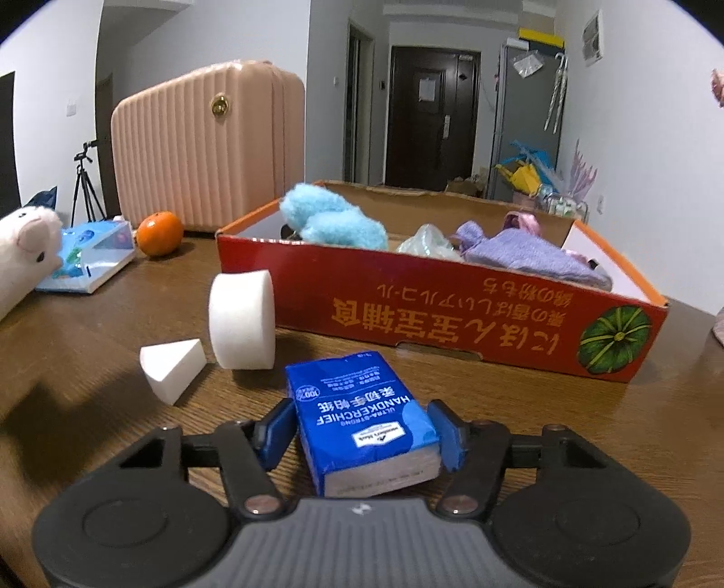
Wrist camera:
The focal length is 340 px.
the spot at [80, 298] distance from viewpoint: 279 mm
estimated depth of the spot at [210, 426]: 165 mm
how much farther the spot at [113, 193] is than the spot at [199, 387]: 2866 mm
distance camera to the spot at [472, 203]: 365 mm
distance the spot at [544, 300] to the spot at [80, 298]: 439 mm
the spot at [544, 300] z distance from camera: 181 mm
